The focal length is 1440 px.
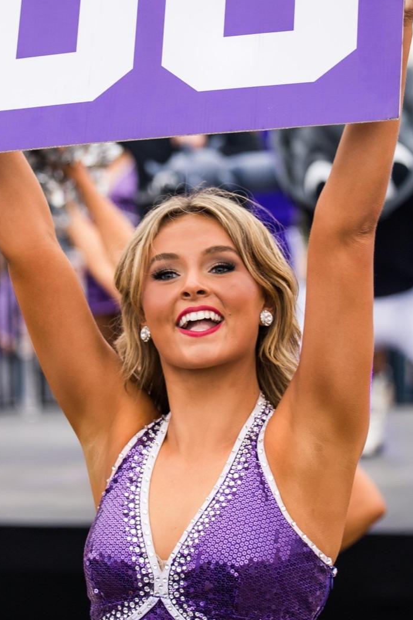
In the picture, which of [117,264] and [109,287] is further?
[109,287]

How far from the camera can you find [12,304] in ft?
28.8

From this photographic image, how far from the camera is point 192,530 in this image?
65.7 inches

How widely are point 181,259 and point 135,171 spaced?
384 centimetres

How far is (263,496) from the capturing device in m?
1.69

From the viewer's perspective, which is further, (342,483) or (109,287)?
(109,287)

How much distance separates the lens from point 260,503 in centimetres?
168

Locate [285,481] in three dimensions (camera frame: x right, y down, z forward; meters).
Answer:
(0.09, 0.20, 1.71)

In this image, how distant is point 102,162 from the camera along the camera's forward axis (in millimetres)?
4227

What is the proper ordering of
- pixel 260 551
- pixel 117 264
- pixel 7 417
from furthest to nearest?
pixel 7 417 > pixel 117 264 > pixel 260 551

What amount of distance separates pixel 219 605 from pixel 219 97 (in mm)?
584

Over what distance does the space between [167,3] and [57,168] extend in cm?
156

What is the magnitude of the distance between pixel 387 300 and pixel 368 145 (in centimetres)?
285

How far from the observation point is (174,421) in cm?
182

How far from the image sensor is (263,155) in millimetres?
5799

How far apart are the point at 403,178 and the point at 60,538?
1.51 m

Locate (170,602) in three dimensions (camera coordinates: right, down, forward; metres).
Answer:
(-0.04, 0.33, 1.66)

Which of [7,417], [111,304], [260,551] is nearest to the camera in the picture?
[260,551]

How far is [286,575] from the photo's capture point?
1659 mm

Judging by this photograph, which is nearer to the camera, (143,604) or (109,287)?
(143,604)

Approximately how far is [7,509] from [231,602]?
3.12 m

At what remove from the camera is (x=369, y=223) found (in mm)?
1690

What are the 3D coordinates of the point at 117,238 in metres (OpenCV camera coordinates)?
(-0.17, -0.14, 2.78)
